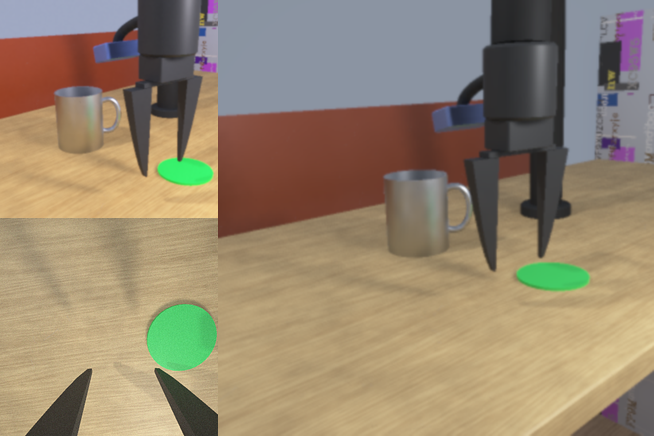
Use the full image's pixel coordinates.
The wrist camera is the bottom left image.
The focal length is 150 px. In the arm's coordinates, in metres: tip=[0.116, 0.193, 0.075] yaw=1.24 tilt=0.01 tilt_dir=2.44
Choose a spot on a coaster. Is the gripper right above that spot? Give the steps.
Coaster: pixel (181, 337)
Spot straight below the gripper: (121, 354)
Gap right in the picture ≈ 0.074 m
Gap up in the picture ≈ 0.023 m
Picture right, in the arm's axes = (cos(yaw), sin(yaw)) = (cos(1.24), sin(1.24)) = (0.325, 0.946)
Picture up, in the arm's axes = (-sin(yaw), cos(yaw)) = (-0.946, 0.325)
Move = gap right * picture right + gap up * picture up = 0.074 * (0.325, 0.946) + 0.023 * (-0.946, 0.325) = (0.002, 0.077) m
Target = tip + move = (0.116, 0.193) + (0.002, 0.077) = (0.118, 0.270) m
Length of the move = sqrt(0.002^2 + 0.077^2) = 0.077 m
Lined up (within 0.02 m)? 0.077 >= 0.02, so no
